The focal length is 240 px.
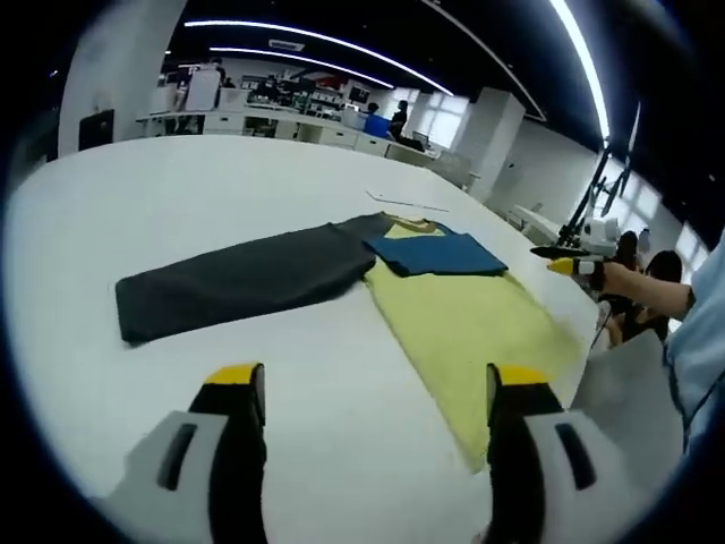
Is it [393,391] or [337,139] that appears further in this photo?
[337,139]

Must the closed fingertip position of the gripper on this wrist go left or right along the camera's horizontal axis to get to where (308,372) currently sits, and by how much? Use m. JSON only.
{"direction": "left", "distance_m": 0.051}

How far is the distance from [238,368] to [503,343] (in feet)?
1.033

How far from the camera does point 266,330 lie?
0.659ft

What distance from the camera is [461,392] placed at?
20.4 cm

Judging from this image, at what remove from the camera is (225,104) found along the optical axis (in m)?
1.433

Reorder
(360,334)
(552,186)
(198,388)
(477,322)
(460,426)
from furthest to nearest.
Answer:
(552,186) → (477,322) → (360,334) → (460,426) → (198,388)

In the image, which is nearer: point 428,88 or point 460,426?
point 460,426

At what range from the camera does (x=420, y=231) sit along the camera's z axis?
467 millimetres

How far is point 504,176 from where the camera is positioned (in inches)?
170.42

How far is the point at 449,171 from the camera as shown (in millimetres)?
2868

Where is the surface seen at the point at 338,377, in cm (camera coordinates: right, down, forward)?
(-2.9, 9.4, 18.8)

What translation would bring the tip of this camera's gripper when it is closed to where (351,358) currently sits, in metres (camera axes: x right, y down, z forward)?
(-0.017, 0.033, 0.084)

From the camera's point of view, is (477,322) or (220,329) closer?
(220,329)

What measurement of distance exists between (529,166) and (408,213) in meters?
4.974

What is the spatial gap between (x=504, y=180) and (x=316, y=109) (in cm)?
468.5

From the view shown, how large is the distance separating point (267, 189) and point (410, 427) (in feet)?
1.553

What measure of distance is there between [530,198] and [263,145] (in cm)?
492.8

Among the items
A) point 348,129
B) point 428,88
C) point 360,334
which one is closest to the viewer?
point 360,334

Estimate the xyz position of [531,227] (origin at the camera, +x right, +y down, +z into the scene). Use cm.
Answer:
(173.3, -44.0, 216.2)

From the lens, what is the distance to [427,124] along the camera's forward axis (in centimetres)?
514.7

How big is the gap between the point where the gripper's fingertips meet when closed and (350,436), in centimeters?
8.2

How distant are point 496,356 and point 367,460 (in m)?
0.207

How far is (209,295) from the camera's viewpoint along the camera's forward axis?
199 mm

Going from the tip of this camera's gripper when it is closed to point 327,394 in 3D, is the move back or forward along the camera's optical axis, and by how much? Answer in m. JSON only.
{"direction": "forward", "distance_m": 0.047}

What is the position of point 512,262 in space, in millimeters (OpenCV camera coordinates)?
(362, -14, 543)

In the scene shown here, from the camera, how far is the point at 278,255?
10.95 inches
